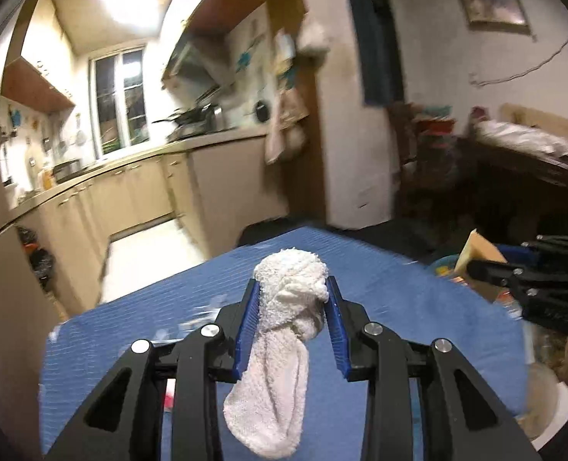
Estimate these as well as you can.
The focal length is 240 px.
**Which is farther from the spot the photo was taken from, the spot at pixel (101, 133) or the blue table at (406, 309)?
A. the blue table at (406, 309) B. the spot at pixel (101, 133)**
B.

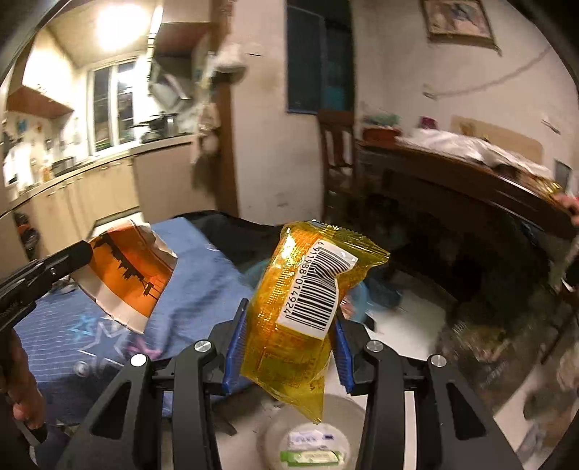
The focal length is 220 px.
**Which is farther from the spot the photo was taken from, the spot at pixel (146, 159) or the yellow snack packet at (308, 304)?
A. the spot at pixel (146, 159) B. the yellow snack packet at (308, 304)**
A.

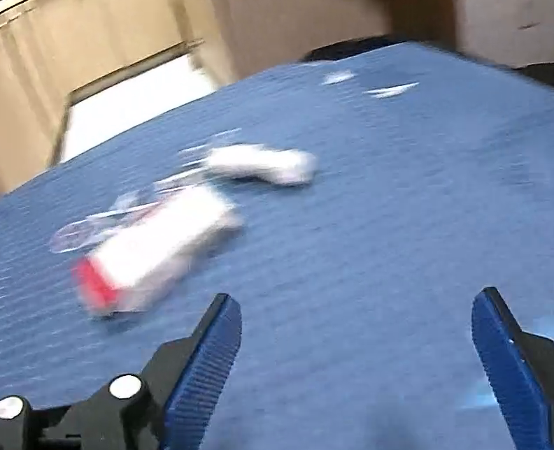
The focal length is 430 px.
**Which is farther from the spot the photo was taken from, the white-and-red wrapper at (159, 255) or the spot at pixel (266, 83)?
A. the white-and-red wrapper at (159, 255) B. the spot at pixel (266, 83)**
B.

